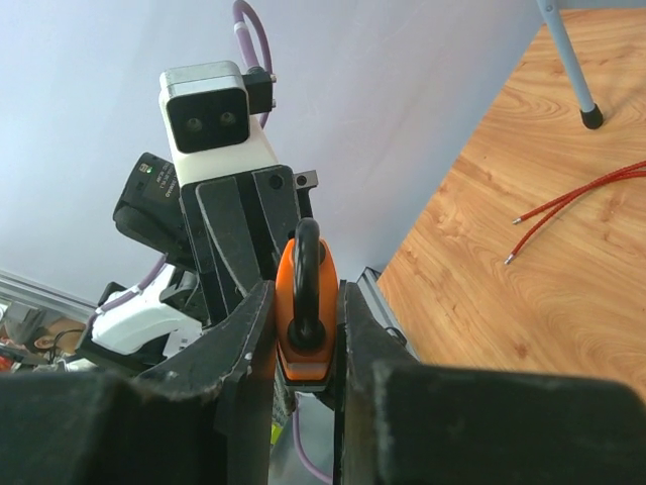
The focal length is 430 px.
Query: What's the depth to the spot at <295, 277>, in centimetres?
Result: The spot at <295, 277> sits about 11.0 cm away.
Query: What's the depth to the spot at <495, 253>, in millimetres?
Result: Roughly 554 mm.
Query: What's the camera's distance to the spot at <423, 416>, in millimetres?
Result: It's roughly 31 mm from the lens.
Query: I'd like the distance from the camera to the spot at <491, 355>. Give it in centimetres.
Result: It's roughly 49.0 cm from the lens.
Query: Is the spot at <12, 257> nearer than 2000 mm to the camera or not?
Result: Yes.
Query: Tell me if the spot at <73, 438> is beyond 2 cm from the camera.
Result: Yes.
